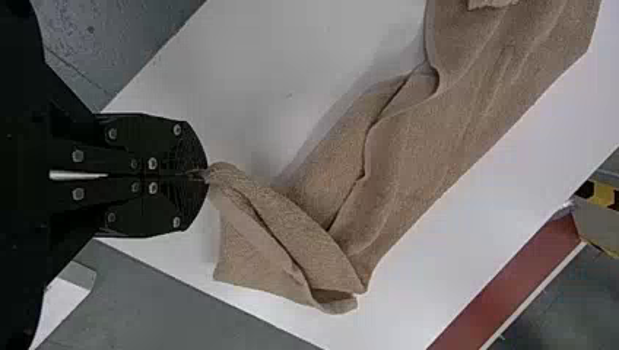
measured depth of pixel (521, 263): 2295 millimetres.
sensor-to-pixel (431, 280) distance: 486 millimetres.
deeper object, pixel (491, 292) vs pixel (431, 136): Pixel (491, 292).
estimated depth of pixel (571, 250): 2563 millimetres.
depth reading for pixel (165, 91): 250 millimetres.
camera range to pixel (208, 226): 309 millimetres.
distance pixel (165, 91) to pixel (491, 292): 2626 millimetres.
